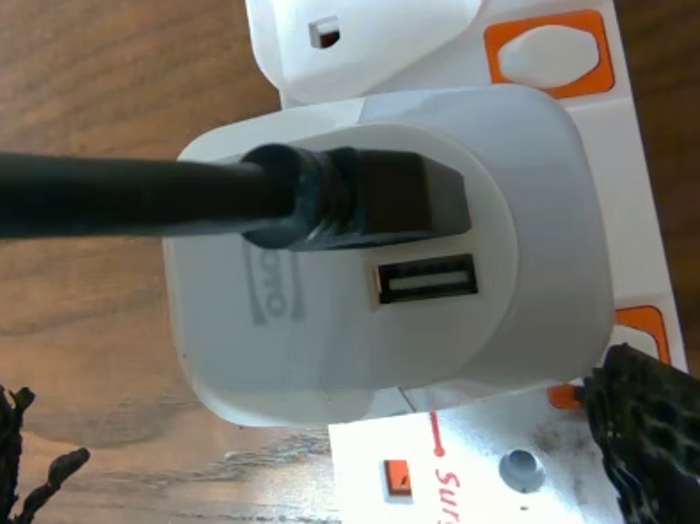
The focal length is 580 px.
<question>how much distance between gripper fingers and the white adapter at x=350, y=334</question>
<answer>The white adapter at x=350, y=334 is 2 cm away.</answer>
